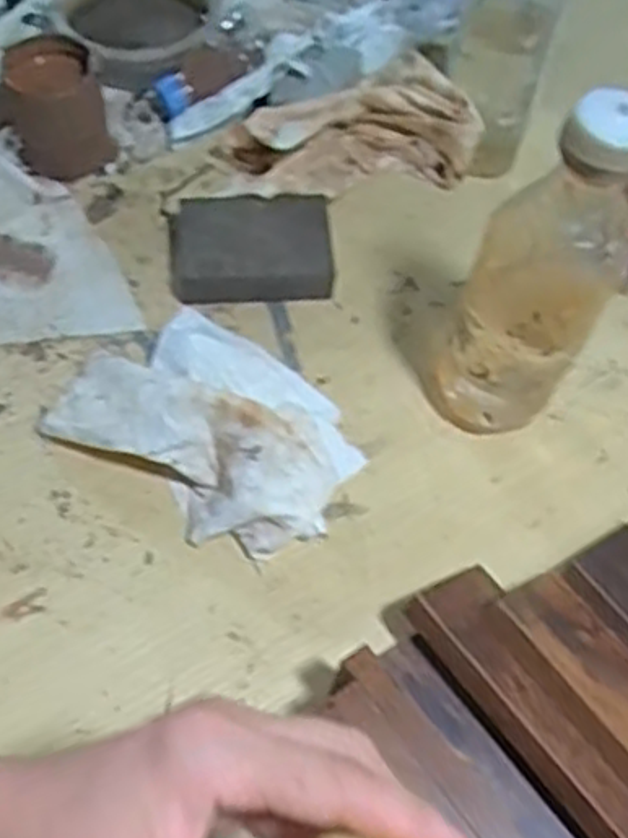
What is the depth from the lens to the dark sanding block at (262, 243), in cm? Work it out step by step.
Opposite edges: (169, 252), (332, 247)
Actual span parallel to the image plane ≈ 10.6 cm
Apparent span = √((332 - 169)² + (252 - 247)²) = 163 px
Focal length ≈ 940 px
Distance from the camera = focal length · actual span / apparent span = 940 · 10.6 / 163 = 61.1 cm
